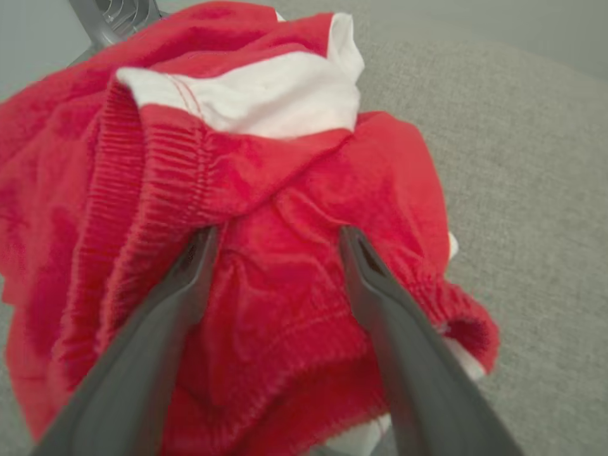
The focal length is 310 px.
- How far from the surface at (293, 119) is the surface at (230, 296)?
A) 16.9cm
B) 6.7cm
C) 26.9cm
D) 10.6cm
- B
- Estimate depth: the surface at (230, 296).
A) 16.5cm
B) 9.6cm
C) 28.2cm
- B
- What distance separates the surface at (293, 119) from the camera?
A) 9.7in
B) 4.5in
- B
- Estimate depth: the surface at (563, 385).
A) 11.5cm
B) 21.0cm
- A
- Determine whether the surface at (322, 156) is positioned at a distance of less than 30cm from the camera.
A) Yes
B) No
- A
